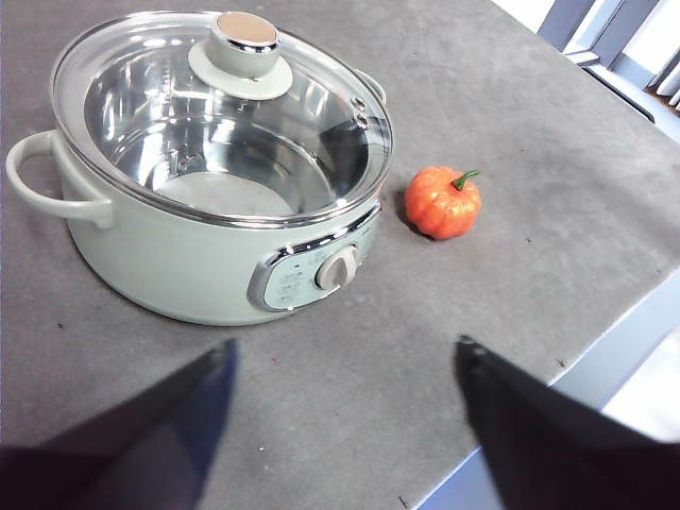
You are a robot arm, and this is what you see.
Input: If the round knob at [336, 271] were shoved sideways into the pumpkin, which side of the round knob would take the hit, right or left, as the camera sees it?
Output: Right
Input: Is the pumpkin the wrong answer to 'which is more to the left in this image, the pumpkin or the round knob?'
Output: Yes
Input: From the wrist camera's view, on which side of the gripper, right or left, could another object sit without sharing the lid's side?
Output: Right
